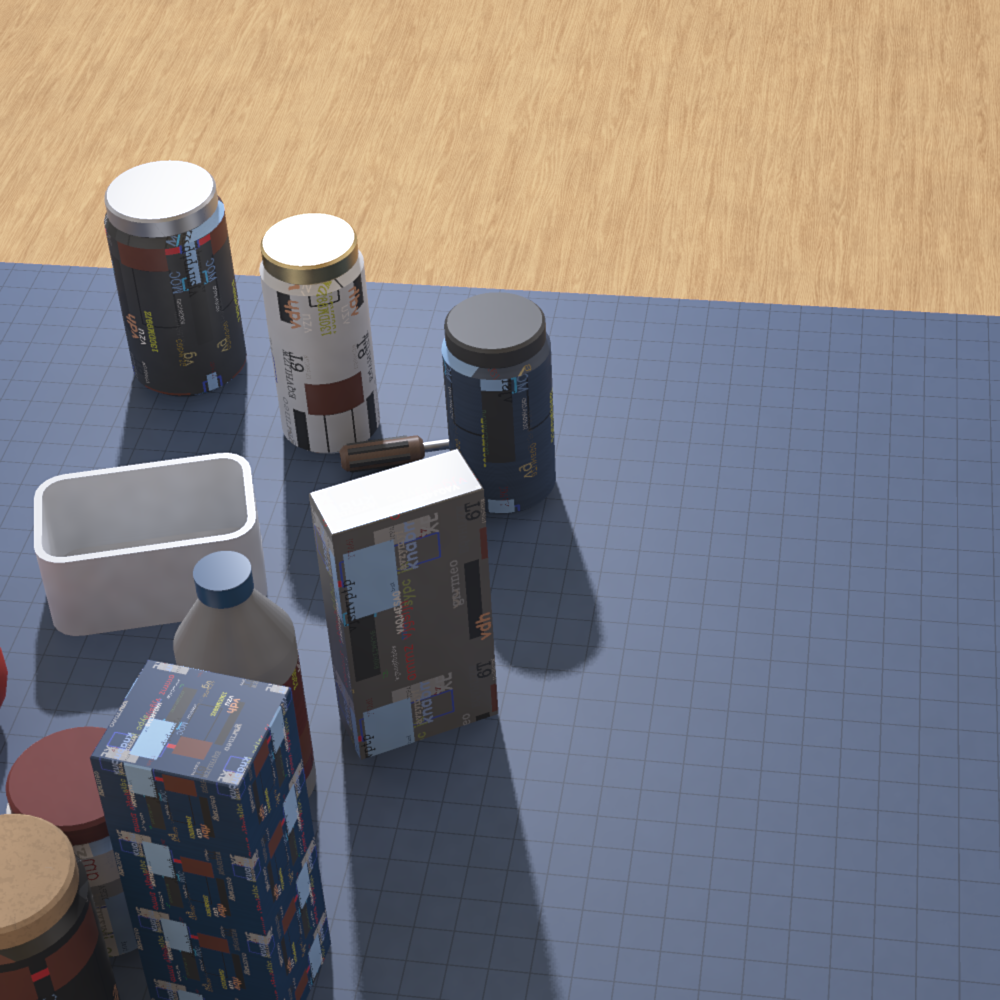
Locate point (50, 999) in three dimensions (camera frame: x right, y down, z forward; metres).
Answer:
(-0.213, 0.237, 1.022)

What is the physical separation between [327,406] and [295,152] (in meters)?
1.706

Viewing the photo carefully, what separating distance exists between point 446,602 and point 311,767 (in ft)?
0.404

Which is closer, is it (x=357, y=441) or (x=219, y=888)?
(x=219, y=888)

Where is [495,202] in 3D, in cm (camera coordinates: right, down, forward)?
(-0.6, -40.3, 291.9)

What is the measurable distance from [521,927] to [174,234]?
0.527 m

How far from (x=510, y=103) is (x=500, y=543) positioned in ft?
6.089

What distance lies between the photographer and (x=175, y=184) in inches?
55.80

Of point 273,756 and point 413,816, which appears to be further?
point 413,816

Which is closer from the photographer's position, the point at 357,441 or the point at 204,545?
the point at 204,545

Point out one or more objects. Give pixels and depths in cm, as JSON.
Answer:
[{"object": "bin", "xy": [138, 521], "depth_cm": 136.0}, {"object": "jar", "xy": [319, 332], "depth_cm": 135.8}]

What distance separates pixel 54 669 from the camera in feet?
4.232

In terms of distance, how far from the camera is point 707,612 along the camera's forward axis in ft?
4.269

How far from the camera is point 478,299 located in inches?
52.28

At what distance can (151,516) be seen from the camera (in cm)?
135.9

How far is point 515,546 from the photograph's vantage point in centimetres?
135.4

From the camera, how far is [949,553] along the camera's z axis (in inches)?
52.39

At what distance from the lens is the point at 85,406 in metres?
1.482
